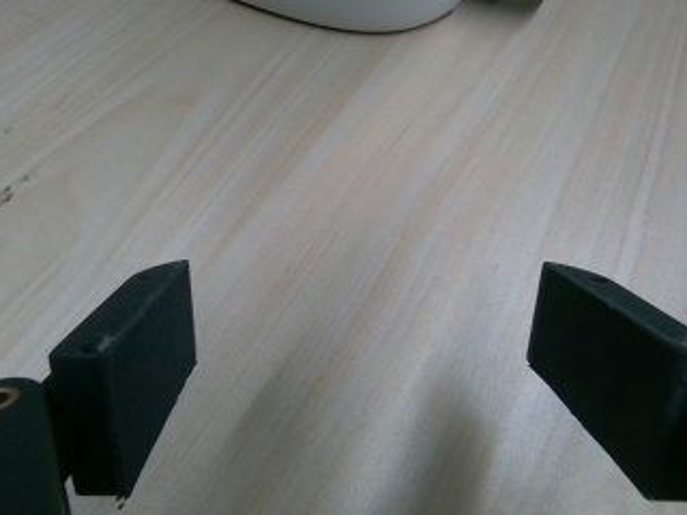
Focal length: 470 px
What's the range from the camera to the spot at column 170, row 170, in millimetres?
approximately 155 mm
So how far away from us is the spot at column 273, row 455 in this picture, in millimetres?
approximately 114 mm
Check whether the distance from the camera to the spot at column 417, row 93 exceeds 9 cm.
yep
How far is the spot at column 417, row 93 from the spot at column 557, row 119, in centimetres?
approximately 5.2 cm
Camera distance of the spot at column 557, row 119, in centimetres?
approximately 17.5 cm
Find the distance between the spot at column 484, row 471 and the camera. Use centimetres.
approximately 11.5 cm
